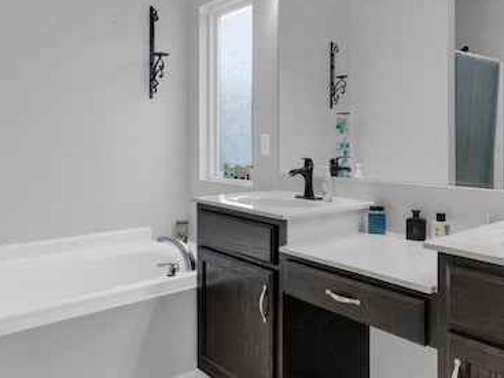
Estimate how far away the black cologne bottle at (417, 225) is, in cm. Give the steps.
Opposite edges: (416, 209), (415, 241)
Physical span: about 12.3 cm
Span in the image = sqrt((416 - 415)^2 + (241 - 209)^2) = 32 px
Focal length: about 450 px
Depth = focal length * physical span / span in the image = 450 * 12.3 / 32 = 173.0 cm
